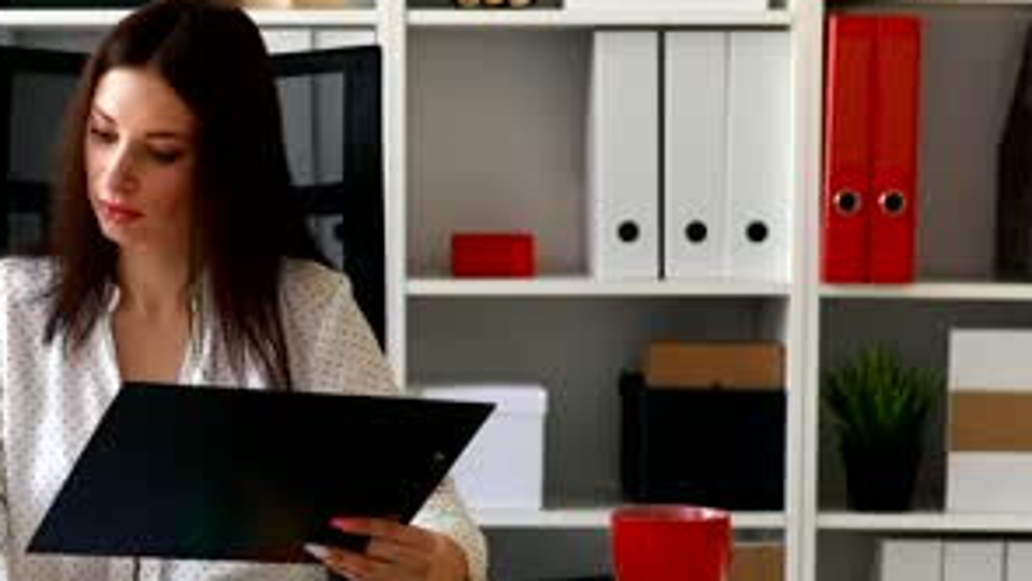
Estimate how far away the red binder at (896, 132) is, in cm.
330.5
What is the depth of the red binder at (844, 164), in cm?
330.1
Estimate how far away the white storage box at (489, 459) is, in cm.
338.5
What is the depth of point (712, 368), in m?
3.402
